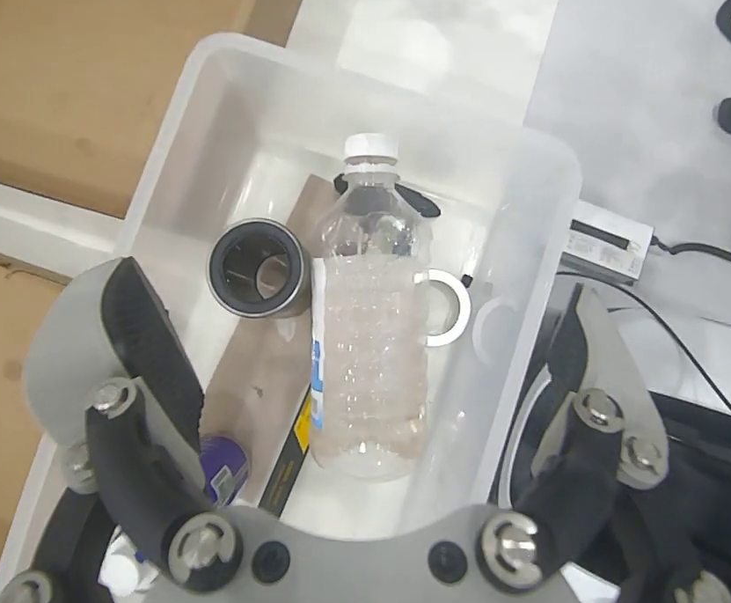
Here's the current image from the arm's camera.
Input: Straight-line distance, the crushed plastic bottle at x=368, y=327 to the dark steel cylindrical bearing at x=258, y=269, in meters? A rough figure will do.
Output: They're about 0.08 m apart.
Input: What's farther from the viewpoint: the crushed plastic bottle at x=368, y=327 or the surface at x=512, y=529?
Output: Farther: the crushed plastic bottle at x=368, y=327
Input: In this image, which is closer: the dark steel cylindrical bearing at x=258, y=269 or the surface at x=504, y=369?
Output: Closer: the surface at x=504, y=369
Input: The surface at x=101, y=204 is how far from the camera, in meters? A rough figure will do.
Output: I'd estimate 0.28 m.
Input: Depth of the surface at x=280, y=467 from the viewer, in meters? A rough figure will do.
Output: Looks like 0.27 m.
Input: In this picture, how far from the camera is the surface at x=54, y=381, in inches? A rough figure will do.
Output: It's about 4 in away.
